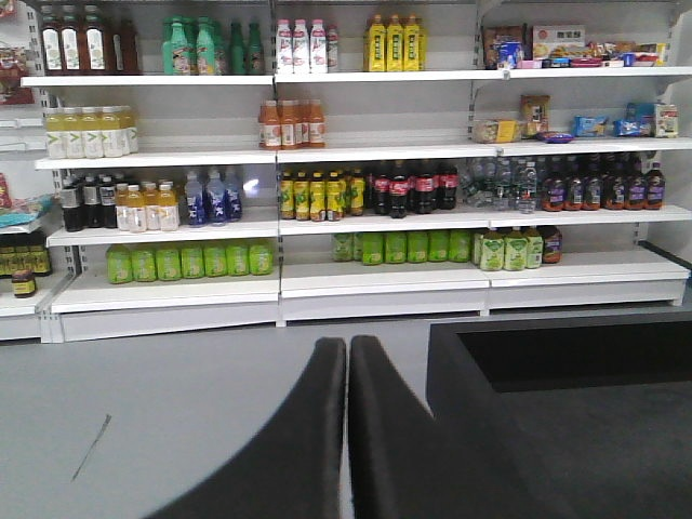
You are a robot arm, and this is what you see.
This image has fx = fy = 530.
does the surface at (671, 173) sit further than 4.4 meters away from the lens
no
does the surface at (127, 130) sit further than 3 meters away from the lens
no
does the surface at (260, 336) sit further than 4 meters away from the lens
no
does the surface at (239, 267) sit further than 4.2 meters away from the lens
no
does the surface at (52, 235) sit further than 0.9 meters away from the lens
yes
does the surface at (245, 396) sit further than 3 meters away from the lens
no
